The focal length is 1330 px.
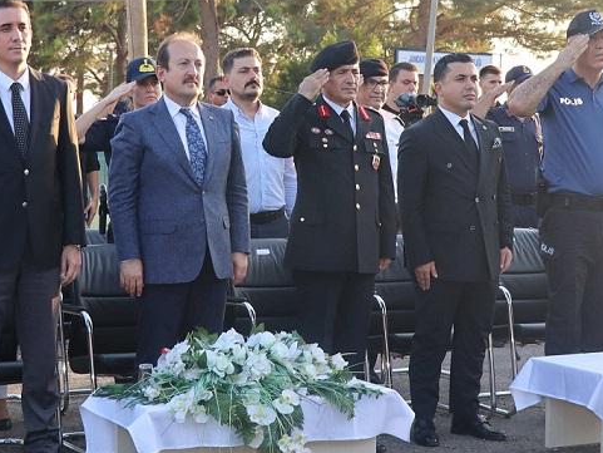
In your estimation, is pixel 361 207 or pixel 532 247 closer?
pixel 361 207

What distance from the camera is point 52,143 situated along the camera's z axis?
572cm

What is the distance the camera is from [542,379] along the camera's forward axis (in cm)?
635

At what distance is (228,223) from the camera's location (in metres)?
6.18

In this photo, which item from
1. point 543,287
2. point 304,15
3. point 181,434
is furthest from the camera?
point 304,15

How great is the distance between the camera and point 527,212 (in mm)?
9961

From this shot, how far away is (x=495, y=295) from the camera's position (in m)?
6.92

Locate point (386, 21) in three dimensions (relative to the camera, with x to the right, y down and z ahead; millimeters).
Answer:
(2146, -5164, 33688)

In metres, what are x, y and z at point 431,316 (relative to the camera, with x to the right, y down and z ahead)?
(0.65, 0.45, 6.65)

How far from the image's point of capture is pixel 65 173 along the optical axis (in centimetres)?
581

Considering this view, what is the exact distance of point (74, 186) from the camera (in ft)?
19.0

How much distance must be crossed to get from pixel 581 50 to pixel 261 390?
8.93ft

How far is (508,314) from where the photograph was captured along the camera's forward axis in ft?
24.2

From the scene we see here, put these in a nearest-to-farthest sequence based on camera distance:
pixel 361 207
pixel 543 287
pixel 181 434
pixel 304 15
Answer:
pixel 181 434
pixel 361 207
pixel 543 287
pixel 304 15

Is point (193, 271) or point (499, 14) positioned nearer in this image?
point (193, 271)

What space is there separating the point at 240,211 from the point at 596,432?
2.01m

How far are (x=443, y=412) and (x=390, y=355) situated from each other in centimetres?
44

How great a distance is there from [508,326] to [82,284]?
95.6 inches

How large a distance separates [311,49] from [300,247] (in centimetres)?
2562

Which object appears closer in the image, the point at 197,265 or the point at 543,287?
the point at 197,265

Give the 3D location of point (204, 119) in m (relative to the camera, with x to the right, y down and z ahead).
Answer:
(-0.45, -0.49, 6.10)

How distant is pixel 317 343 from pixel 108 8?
25420mm

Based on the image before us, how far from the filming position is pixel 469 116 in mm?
6716
